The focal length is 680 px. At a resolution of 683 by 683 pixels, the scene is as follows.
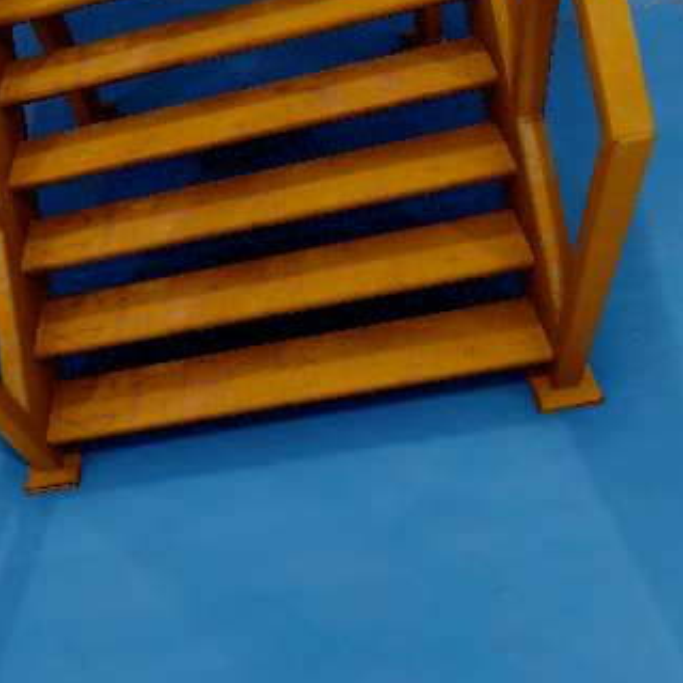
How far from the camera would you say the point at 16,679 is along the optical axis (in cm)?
231

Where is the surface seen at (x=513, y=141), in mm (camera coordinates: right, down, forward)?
(622, -746, 2669)

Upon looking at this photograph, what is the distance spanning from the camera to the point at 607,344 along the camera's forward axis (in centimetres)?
289

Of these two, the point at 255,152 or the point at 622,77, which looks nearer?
the point at 622,77

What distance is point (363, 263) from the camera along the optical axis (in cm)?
276

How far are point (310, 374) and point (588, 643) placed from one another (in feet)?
4.23

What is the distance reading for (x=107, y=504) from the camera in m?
2.68

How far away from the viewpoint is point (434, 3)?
9.06 feet

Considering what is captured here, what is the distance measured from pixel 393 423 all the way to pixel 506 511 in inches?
20.9

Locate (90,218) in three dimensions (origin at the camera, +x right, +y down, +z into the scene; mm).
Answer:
(-1084, -527, 2816)

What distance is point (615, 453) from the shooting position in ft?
8.59

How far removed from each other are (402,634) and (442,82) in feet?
6.65

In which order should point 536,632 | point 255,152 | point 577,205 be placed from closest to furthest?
point 536,632 → point 577,205 → point 255,152

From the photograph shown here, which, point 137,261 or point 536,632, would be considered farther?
point 137,261

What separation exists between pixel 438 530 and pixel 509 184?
54.1 inches

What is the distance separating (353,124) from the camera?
3.93 m

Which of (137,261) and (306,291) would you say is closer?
(306,291)

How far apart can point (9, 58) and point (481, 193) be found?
7.59 feet

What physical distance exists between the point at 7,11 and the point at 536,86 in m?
2.17

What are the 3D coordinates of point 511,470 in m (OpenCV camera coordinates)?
(0.60, 0.48, 2.61)

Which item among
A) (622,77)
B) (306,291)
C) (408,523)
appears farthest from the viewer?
(306,291)

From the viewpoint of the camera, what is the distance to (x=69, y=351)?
8.82 feet

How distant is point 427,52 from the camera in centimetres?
285
